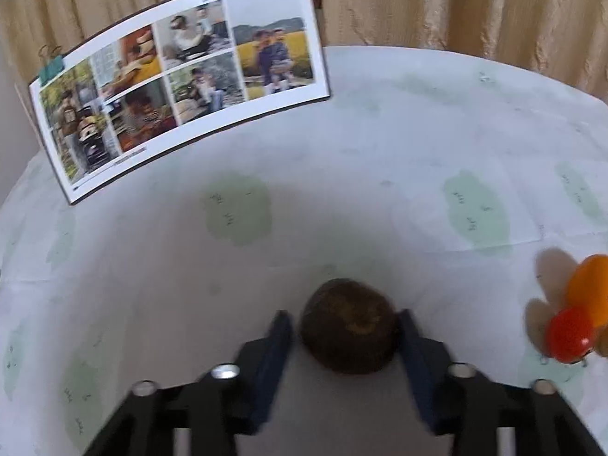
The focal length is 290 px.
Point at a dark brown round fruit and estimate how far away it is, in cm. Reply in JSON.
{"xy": [347, 322], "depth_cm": 10.4}
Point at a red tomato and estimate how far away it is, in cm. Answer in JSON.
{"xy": [571, 328], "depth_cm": 9.8}
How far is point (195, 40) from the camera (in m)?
0.172
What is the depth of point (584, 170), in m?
0.200
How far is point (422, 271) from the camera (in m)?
0.142
